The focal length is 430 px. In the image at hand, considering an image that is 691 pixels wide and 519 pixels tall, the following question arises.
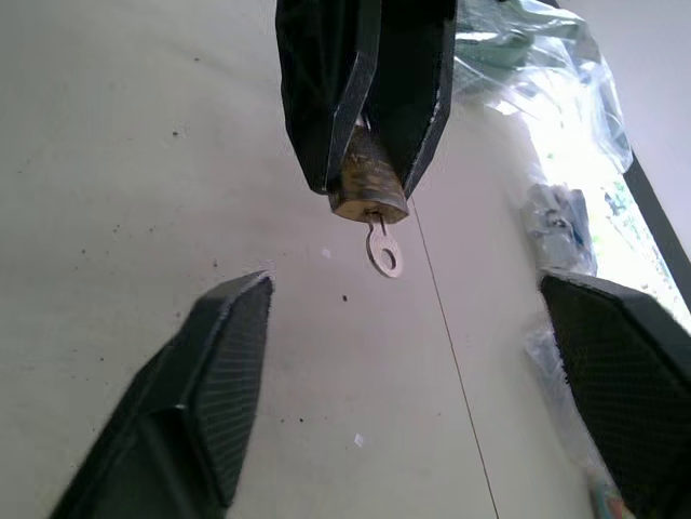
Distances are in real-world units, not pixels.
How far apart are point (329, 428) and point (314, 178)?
13.3 centimetres

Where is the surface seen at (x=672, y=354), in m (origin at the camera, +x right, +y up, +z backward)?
(0.049, -0.014, -0.062)

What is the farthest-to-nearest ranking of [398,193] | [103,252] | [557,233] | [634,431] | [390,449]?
[557,233]
[390,449]
[103,252]
[398,193]
[634,431]

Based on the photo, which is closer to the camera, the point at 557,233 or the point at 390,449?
the point at 390,449

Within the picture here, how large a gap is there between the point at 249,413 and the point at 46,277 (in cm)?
10.0

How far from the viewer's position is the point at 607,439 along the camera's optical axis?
0.075 metres

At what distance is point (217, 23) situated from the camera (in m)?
0.249

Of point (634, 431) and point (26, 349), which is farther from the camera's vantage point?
point (26, 349)

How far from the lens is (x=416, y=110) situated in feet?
0.372

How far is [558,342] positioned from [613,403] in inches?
0.80

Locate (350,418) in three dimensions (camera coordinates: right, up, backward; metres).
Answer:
(0.005, -0.077, -0.204)

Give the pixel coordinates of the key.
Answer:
(383, 252)

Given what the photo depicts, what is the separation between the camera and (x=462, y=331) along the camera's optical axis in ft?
0.972

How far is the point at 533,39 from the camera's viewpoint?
1.536 feet

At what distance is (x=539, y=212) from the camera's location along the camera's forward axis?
42.4 cm

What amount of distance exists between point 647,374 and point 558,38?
0.516 meters

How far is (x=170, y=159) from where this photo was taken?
0.189 metres

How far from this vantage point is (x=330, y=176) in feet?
0.334
